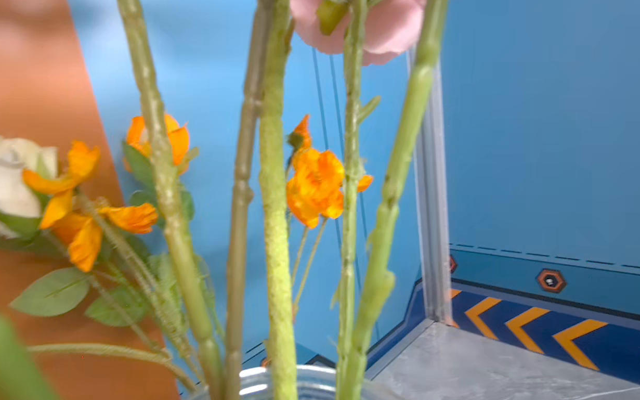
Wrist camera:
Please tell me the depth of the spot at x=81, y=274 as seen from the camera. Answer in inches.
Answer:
Approx. 11.0 in.
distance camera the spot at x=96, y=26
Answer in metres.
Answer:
Approx. 0.352 m.
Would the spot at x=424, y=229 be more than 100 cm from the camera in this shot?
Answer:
No.
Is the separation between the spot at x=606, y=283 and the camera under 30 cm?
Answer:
No.
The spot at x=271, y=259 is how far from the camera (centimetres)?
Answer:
Approx. 7.5 cm.
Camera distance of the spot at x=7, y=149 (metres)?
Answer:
Approx. 0.259 m.
